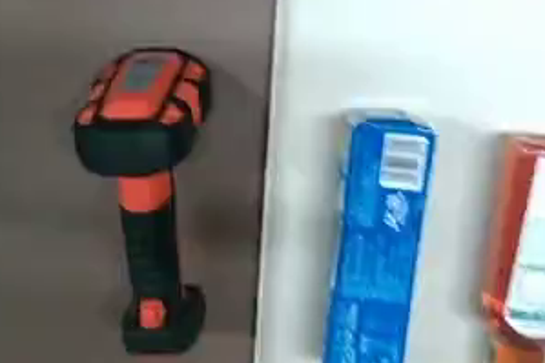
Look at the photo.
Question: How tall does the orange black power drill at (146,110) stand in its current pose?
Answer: I'd say 100 millimeters.

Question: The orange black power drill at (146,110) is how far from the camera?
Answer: Roughly 402 millimeters from the viewpoint.

